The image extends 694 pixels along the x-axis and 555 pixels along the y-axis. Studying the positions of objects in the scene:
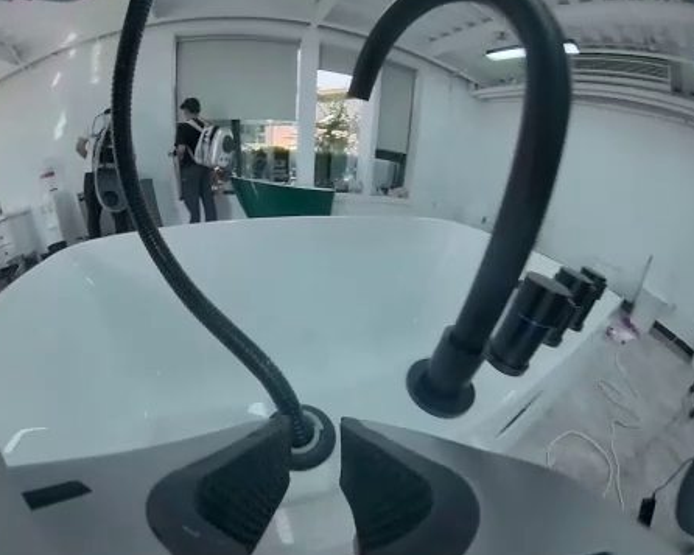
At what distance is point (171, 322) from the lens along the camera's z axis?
1.961 feet

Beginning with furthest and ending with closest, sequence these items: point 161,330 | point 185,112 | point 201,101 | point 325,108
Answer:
1. point 325,108
2. point 201,101
3. point 185,112
4. point 161,330

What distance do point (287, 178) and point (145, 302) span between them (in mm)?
3045

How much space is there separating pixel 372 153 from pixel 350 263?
3.165m

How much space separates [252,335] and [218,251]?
0.961 feet

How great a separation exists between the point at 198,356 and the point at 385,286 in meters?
0.724

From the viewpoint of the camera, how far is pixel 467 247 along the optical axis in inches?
37.07

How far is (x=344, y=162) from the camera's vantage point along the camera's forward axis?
11.455ft

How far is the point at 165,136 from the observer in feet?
6.994

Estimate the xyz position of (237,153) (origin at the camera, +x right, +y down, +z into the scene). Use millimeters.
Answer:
(-1389, -1688, 2755)

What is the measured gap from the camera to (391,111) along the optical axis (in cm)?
333.6

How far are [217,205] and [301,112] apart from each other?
1663mm

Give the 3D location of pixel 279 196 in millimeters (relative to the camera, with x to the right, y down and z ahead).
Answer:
(-712, -891, 2439)

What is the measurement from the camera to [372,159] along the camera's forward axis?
3.454 m

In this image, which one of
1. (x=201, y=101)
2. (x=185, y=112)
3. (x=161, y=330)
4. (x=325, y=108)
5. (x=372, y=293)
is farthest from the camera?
(x=325, y=108)

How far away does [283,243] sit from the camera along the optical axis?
0.724 m

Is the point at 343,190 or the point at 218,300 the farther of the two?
the point at 343,190

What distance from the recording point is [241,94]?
2.444 meters

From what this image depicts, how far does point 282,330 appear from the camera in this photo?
0.753 meters

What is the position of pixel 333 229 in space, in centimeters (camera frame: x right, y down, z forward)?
(-4.3, -16.4, 79.5)

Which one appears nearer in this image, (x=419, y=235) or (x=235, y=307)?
(x=235, y=307)

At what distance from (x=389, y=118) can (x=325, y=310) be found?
372.2 centimetres

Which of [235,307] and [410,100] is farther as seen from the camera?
[410,100]
